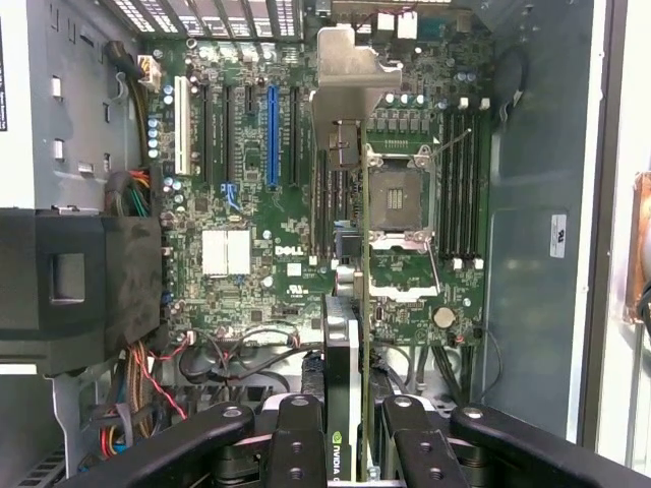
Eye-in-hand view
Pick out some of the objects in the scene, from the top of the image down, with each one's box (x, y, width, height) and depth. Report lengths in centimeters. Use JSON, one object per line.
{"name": "green motherboard", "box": [149, 22, 343, 323], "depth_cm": 37.7}
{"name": "white expansion slot", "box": [174, 76, 16, 99], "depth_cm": 35.5}
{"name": "black memory slot", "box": [201, 84, 15, 101], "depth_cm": 36.9}
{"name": "blue expansion slot", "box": [267, 85, 13, 102], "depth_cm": 37.2}
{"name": "black memory slot", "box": [222, 85, 13, 97], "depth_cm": 36.8}
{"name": "black memory slot", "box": [288, 87, 13, 100], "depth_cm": 37.0}
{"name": "black memory slot", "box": [459, 113, 13, 145], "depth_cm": 37.7}
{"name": "black memory slot", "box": [439, 114, 13, 144], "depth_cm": 38.2}
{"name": "black memory slot", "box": [471, 115, 17, 142], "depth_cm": 37.4}
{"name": "black memory slot", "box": [449, 115, 12, 142], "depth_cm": 37.8}
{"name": "black memory slot", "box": [465, 115, 13, 144], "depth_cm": 38.2}
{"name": "black memory slot", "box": [314, 150, 15, 106], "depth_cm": 37.5}
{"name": "black memory slot", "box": [310, 158, 10, 97], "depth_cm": 37.6}
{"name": "black memory slot", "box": [323, 162, 14, 96], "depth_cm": 37.5}
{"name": "black memory slot", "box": [338, 171, 12, 49], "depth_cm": 37.6}
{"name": "black memory slot", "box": [330, 173, 11, 47], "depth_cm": 37.5}

